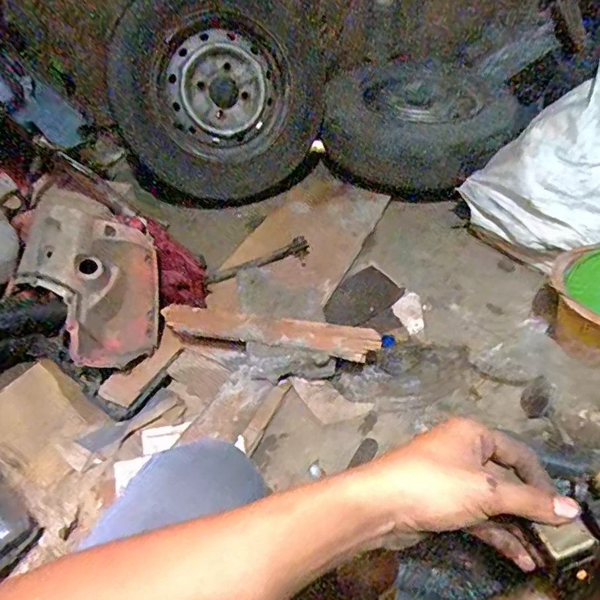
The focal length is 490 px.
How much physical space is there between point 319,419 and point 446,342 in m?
0.313

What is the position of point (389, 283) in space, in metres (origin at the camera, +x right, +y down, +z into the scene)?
(0.211, -0.038, 1.159)

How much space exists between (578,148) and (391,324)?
0.519 meters

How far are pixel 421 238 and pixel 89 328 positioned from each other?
0.806 m

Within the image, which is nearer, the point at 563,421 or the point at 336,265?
the point at 563,421

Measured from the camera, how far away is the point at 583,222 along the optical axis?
103.1cm

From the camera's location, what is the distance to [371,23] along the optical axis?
4.471 feet

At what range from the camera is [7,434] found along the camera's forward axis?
85.3 cm

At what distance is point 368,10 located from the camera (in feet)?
4.409

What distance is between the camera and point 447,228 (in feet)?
4.198

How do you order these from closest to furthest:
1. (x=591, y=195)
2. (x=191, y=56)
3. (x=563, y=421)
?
(x=563, y=421)
(x=591, y=195)
(x=191, y=56)

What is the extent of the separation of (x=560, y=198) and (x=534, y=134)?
0.150 meters

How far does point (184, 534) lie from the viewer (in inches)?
11.66

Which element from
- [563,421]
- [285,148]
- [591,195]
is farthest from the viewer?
[285,148]

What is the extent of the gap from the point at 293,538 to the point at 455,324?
845 millimetres

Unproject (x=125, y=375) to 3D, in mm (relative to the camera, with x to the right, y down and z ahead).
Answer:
(-332, 143, 936)

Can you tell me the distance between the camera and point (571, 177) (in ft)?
3.351

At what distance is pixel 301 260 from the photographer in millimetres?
1159

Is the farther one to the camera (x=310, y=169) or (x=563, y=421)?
(x=310, y=169)

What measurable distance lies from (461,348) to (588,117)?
52.2 centimetres

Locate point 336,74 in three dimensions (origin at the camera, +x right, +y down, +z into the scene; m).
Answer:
(0.102, -0.636, 1.387)

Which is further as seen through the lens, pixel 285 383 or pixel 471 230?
pixel 471 230

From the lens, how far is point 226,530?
0.297 meters
